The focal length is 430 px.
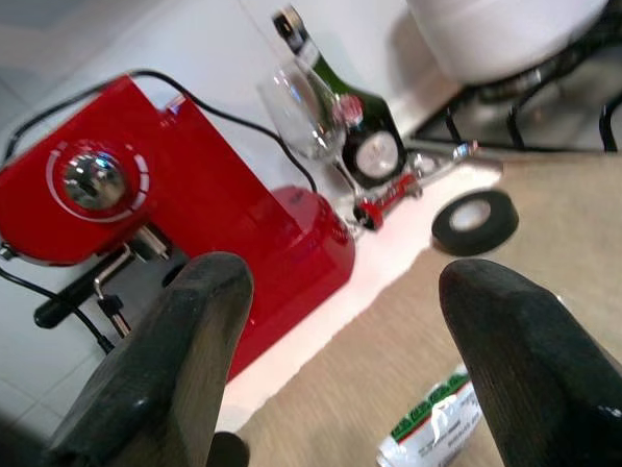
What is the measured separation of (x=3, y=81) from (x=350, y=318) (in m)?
0.44

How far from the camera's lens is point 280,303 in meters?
0.41

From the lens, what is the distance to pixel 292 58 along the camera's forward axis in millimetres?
473

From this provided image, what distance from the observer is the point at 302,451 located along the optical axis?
30.1 cm

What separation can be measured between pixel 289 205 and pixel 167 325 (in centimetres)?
42.8

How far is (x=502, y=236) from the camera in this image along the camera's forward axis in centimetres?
33.4

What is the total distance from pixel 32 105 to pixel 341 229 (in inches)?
14.35

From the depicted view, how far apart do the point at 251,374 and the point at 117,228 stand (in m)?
0.19

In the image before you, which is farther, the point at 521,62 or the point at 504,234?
the point at 521,62

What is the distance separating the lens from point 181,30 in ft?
1.58

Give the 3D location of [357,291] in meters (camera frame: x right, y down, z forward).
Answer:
(0.046, 0.058, 0.416)

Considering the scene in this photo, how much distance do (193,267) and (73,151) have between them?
0.29m

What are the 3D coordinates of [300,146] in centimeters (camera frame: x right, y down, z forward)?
(-1.2, -9.8, 47.5)

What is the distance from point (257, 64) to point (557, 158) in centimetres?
34.8

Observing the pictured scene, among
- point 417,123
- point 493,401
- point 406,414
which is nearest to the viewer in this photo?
point 493,401

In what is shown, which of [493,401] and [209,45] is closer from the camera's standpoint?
[493,401]

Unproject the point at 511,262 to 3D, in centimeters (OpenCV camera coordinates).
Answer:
(15.3, 2.2, 32.1)

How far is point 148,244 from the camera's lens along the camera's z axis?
0.38 metres

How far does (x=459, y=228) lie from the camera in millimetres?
367

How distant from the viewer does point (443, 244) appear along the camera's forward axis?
37.1 cm

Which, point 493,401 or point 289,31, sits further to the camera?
point 289,31

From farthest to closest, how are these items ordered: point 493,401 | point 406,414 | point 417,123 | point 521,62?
point 417,123, point 521,62, point 406,414, point 493,401

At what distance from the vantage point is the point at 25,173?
0.32 meters
